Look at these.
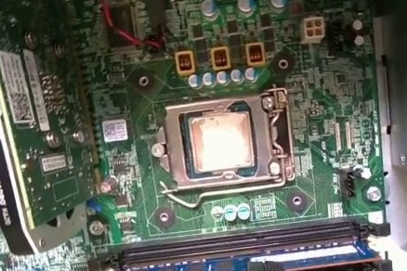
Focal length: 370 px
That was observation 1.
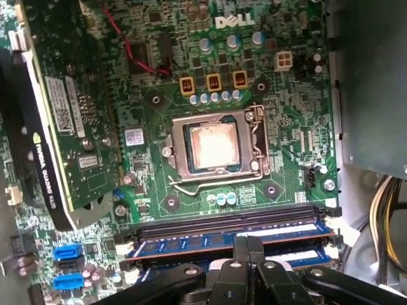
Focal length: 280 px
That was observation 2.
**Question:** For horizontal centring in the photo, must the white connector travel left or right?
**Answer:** Left.

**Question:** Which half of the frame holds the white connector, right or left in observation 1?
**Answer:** Right.

